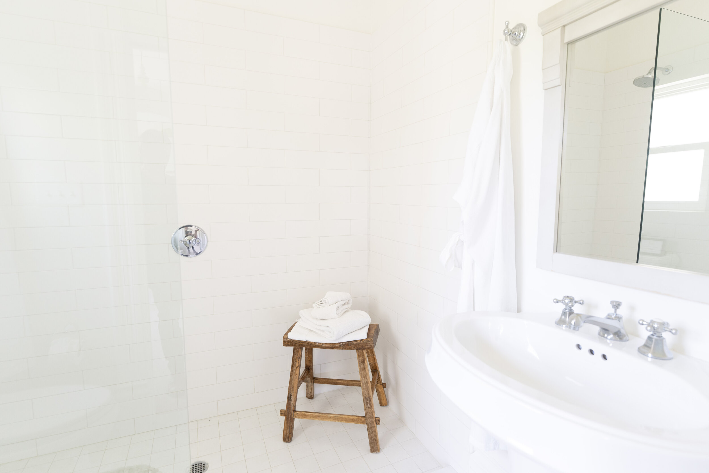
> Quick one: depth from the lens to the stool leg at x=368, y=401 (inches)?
71.9 in.
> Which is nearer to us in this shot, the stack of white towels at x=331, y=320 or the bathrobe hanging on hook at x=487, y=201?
The bathrobe hanging on hook.
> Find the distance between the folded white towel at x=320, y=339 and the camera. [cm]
187.5 cm.
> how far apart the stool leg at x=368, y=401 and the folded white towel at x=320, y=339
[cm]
32.3 cm.
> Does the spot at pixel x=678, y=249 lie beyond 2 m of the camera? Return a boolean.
False
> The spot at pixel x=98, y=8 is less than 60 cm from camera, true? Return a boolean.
False
